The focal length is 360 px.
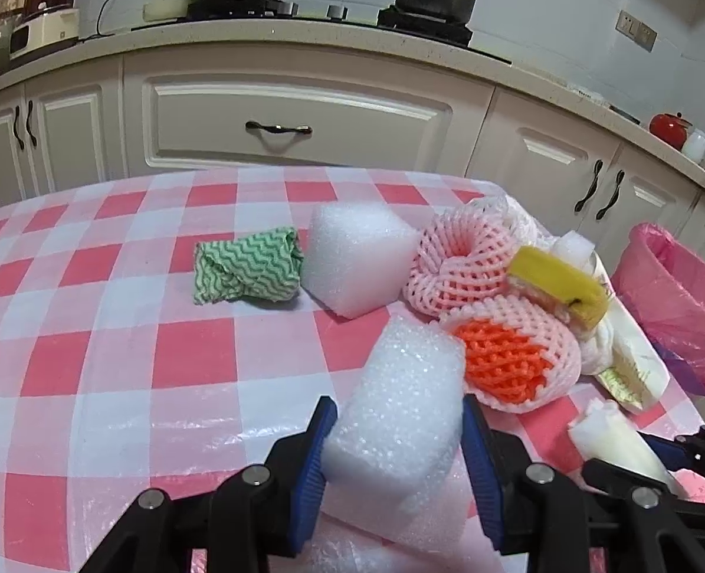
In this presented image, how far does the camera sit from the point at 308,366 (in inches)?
8.95

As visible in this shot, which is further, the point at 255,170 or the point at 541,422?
the point at 255,170

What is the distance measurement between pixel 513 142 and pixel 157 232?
24.04 inches

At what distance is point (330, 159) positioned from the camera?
67.3 centimetres

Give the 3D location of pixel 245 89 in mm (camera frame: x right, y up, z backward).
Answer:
(-210, 368, -592)

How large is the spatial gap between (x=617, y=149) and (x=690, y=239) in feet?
1.072

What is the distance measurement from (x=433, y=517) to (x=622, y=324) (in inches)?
8.41

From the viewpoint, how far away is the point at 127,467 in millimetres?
154

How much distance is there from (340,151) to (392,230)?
0.479m

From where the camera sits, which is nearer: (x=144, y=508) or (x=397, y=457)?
(x=144, y=508)

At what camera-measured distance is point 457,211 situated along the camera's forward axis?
25.7 centimetres

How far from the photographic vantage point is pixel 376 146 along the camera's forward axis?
0.646 m

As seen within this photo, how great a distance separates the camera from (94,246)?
29.1 cm

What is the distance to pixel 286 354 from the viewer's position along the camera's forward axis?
0.232m

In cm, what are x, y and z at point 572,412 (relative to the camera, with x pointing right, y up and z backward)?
(16.1, -9.1, -22.1)

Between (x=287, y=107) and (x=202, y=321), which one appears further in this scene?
(x=287, y=107)

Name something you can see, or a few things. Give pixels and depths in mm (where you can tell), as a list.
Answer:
- table (75, 341)
- white foam block (400, 413): 112 mm
- green zigzag cloth (246, 273): 243 mm

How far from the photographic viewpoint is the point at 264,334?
9.55 inches
